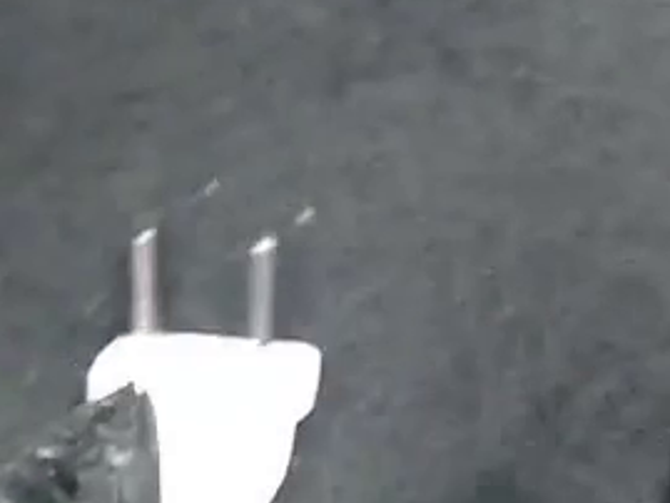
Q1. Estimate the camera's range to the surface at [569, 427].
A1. 5.8 in

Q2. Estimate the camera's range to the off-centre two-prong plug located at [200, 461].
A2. 5.0 in

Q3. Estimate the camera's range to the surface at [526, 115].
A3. 5.4 in

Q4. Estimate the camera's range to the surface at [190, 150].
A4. 5.0 in

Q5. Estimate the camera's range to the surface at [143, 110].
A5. 4.9 in

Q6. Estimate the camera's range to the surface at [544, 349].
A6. 5.7 in

